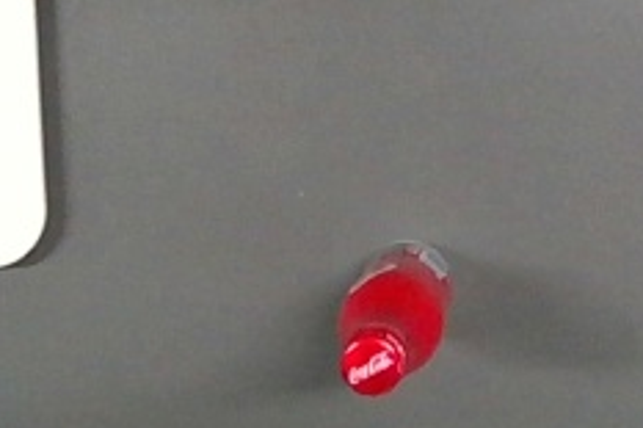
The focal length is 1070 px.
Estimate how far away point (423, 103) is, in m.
0.63
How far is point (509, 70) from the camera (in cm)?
62.7
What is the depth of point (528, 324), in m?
0.63
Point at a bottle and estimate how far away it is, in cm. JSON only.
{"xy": [393, 310], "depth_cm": 49.9}
